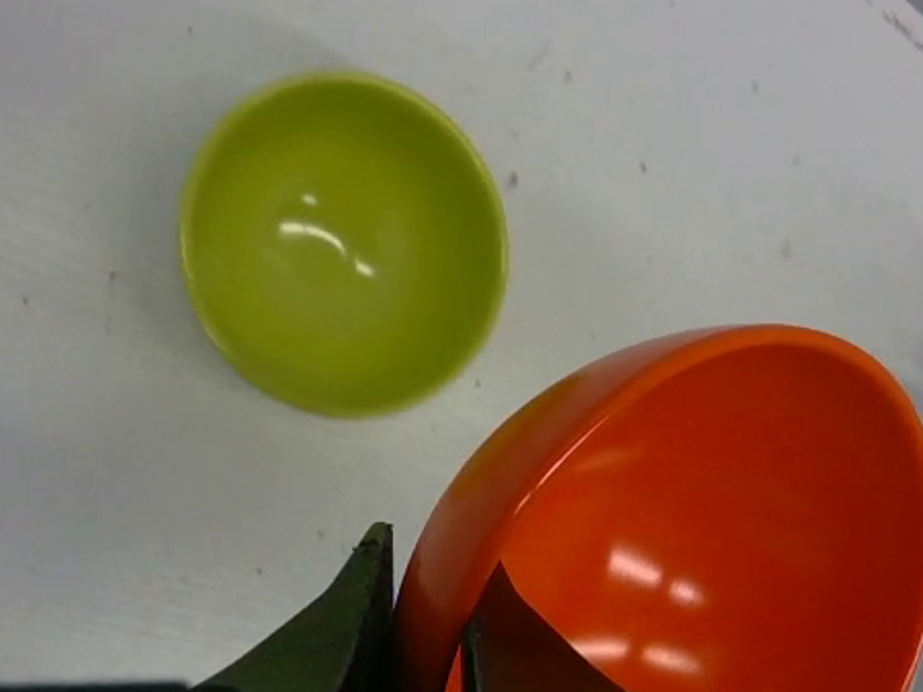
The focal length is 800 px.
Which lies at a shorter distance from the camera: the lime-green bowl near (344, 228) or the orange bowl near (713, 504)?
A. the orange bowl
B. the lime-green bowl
A
